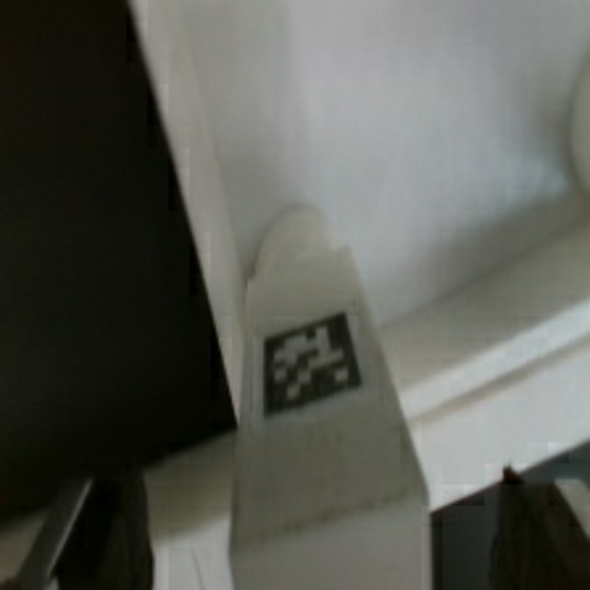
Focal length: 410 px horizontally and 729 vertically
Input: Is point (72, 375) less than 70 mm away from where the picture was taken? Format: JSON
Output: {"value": false}
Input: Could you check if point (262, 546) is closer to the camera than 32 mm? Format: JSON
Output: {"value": false}
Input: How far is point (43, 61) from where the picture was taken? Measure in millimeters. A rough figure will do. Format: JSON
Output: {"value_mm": 131}
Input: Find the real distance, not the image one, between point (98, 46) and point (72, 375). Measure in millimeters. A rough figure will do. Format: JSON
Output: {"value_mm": 69}
